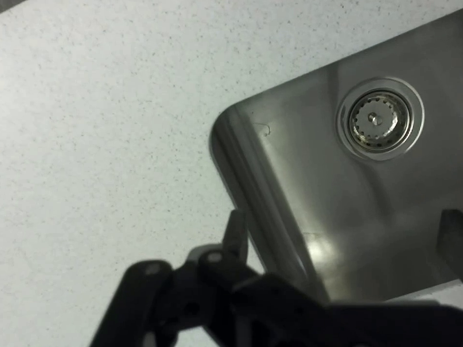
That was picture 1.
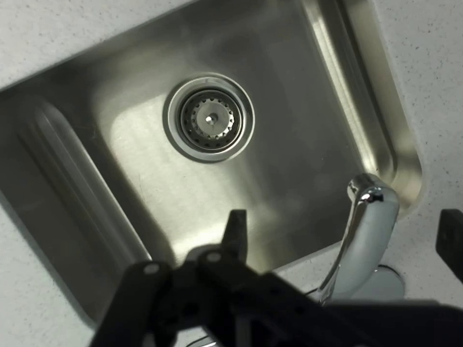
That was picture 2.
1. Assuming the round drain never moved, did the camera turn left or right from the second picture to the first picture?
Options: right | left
left
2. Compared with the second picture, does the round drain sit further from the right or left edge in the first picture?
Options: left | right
left
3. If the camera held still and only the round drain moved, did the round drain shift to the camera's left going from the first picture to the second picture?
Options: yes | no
yes
